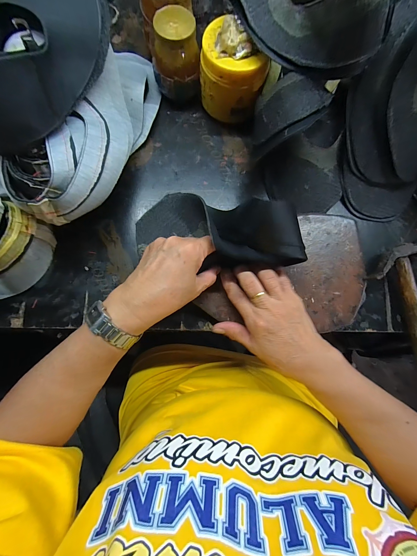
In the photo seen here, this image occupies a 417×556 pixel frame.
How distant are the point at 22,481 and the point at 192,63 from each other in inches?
19.81

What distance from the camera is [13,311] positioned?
0.33 m

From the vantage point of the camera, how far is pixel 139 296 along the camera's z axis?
0.24 m

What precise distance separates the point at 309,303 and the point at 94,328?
27.1 centimetres

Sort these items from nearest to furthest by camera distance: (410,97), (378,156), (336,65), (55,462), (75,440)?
(55,462) → (336,65) → (410,97) → (378,156) → (75,440)

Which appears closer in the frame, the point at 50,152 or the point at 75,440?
the point at 50,152

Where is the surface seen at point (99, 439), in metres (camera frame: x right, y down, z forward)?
(-0.214, 0.319, 0.474)

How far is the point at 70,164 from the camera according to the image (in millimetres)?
261

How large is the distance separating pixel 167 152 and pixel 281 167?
0.581ft

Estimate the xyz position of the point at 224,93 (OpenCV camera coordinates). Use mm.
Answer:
(22, -256, 333)

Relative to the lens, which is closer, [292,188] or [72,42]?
[72,42]

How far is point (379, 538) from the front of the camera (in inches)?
6.35

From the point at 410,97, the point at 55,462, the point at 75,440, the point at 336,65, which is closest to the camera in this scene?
the point at 55,462

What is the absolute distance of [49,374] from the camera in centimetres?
23.5

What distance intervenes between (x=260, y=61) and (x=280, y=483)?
1.508ft

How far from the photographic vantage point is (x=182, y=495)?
17.5 centimetres

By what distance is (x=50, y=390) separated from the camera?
9.07 inches

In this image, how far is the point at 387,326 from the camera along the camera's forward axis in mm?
357

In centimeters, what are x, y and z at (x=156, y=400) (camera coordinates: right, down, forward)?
(-8.4, 19.6, 38.4)

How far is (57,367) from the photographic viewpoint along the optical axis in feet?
0.77

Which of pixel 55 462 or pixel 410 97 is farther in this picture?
pixel 410 97

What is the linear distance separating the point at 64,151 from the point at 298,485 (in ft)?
1.26

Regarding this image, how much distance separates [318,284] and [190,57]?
360 millimetres
